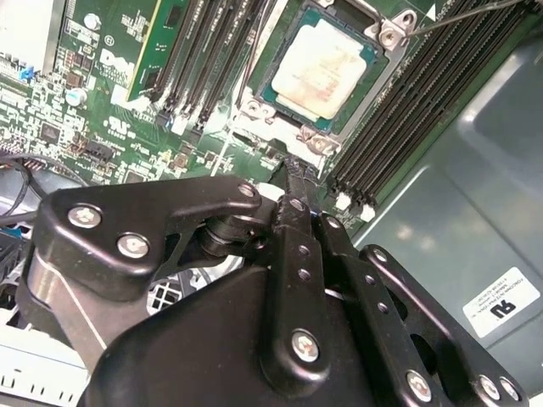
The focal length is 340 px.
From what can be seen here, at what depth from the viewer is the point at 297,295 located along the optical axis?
0.242 feet

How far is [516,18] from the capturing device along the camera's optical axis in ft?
0.577

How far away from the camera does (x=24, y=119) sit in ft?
0.689

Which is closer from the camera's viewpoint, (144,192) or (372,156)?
(144,192)

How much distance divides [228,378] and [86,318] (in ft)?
0.094

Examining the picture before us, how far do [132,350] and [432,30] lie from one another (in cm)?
20.6

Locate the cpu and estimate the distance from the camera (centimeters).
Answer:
(321, 70), 18.6 centimeters

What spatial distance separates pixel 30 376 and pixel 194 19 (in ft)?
0.812

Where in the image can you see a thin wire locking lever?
(475, 13)

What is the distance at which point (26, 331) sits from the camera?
20.5 cm

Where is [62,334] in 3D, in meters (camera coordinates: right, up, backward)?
(-0.046, -0.029, -0.074)

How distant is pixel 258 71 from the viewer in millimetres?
192

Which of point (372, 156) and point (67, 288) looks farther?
point (372, 156)

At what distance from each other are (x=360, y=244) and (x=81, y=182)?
0.205 m

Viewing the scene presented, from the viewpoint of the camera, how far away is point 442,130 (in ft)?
0.699

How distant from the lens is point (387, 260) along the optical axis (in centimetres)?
11.8

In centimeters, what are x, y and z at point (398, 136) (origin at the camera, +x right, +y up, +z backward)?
(8.1, 4.2, -21.2)

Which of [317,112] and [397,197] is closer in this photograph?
[317,112]

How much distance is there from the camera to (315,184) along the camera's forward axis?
0.499ft
